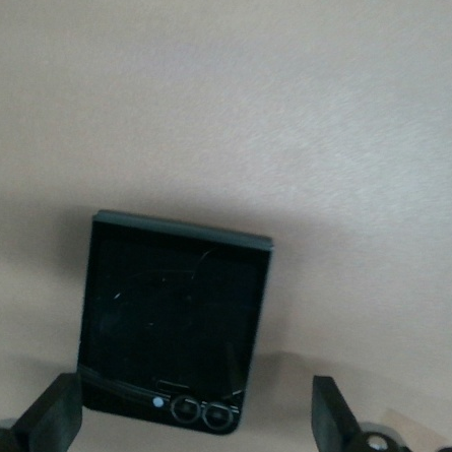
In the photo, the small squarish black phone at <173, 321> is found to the left of the gripper.
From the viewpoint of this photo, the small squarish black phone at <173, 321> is 16 cm away.
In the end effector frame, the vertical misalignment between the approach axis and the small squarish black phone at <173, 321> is 3 cm up.
